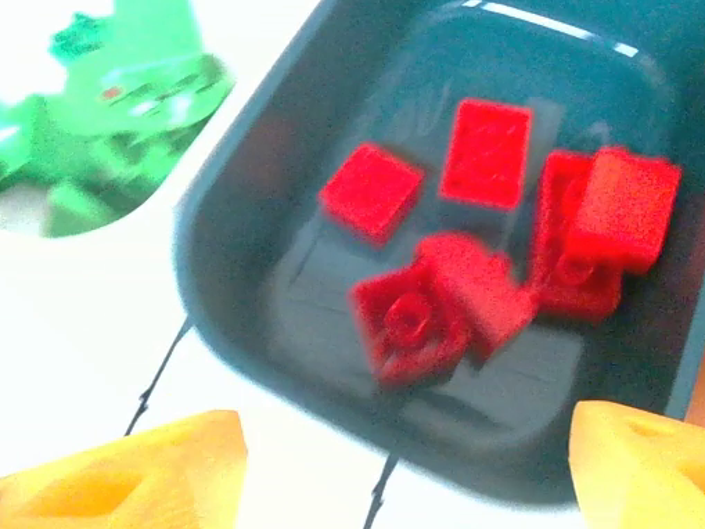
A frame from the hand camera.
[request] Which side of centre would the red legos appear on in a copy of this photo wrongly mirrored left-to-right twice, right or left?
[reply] right
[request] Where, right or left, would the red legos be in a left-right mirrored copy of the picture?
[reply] left
